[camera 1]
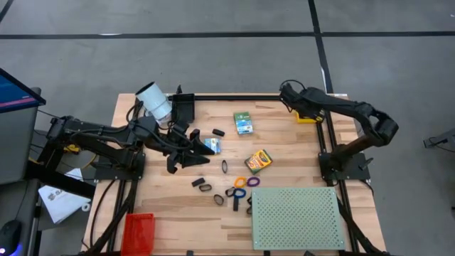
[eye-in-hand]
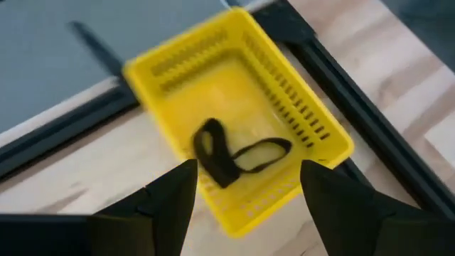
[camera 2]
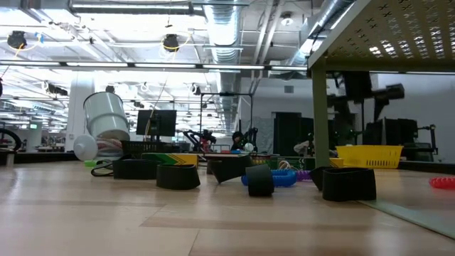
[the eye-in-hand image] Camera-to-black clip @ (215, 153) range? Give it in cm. 20.4
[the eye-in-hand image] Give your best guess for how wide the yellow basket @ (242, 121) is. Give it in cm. 11.5
